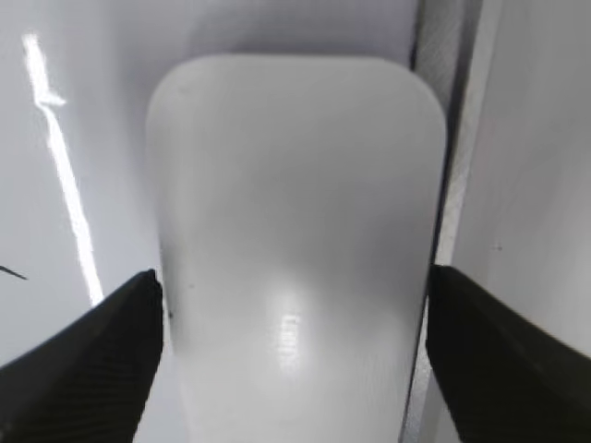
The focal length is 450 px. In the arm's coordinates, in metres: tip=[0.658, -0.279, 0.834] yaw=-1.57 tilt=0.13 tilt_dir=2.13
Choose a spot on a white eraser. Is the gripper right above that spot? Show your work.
White eraser: at (295, 240)
Where the gripper would land: (293, 299)
Error right in the picture ≈ 0.001 m
Error up in the picture ≈ 0.023 m
Picture right, in the arm's axes = (cos(yaw), sin(yaw)) = (cos(-1.57), sin(-1.57)) = (0.001, -1.000)
Picture up, in the arm's axes = (-sin(yaw), cos(yaw)) = (1.000, 0.001)
Move = error right × picture right + error up × picture up = 0.001 × (0.001, -1.000) + 0.023 × (1.000, 0.001) = (0.023, -0.001) m
Target = tip + move = (0.658, -0.279) + (0.023, -0.001) = (0.681, -0.280) m
Distance to move = √(0.023² + (-0.001)²) = 0.023 m
Lined up (within 0.02 m)? 0.023 ≥ 0.02, so no
